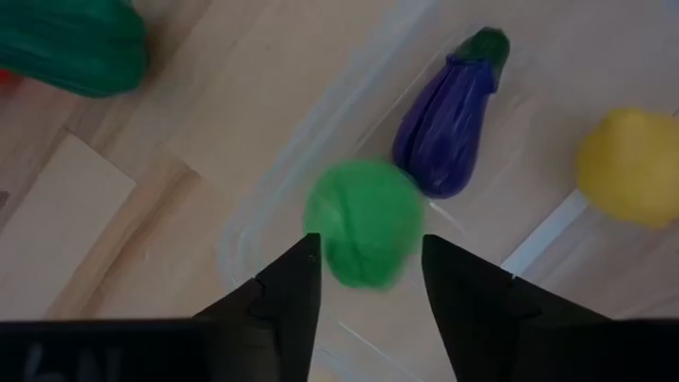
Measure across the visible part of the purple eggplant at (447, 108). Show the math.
Actual span ≈ 2.8 cm
Edges: (415, 98), (482, 119)
Apparent span = √((482 − 415)² + (119 − 98)²) = 70 px
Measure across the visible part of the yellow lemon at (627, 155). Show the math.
Actual span ≈ 4.8 cm
Edges: (627, 108), (627, 221)
Apparent span = 221 − 108 = 113 px
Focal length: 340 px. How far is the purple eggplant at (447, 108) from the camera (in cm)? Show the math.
Depth = focal length × actual span / apparent span = 340 × 2.8 / 70 = 13.6 cm
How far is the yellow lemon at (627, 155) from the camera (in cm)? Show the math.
Depth = focal length × actual span / apparent span = 340 × 4.8 / 113 = 14.4 cm
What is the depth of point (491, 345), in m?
0.07
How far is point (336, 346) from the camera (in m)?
0.20
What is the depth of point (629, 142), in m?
0.13
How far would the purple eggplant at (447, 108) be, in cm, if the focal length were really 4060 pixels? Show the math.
Depth = focal length × actual span / apparent span = 4060 × 2.8 / 70 = 162.4 cm
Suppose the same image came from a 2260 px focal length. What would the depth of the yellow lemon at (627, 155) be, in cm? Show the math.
Depth = focal length × actual span / apparent span = 2260 × 4.8 / 113 = 96.0 cm
